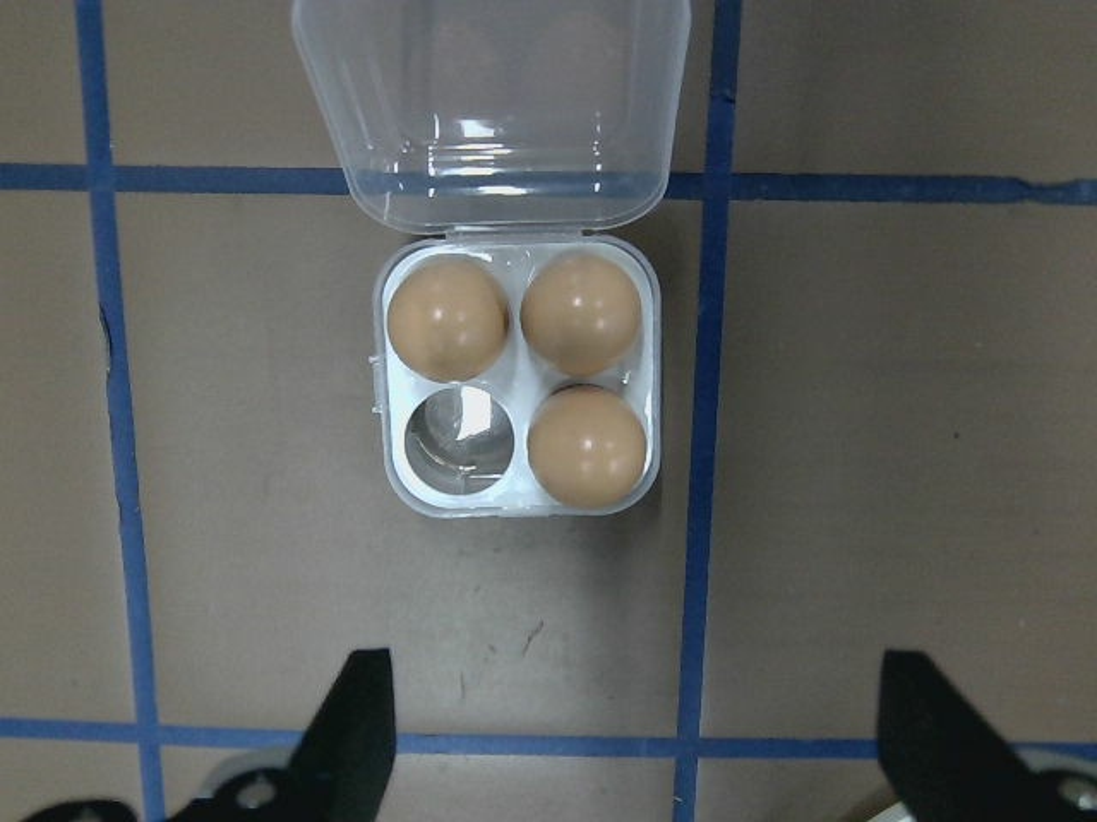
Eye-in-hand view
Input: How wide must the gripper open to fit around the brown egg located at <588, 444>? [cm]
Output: I'd estimate 4.0 cm.
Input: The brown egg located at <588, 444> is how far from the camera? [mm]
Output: The brown egg located at <588, 444> sits about 268 mm away.
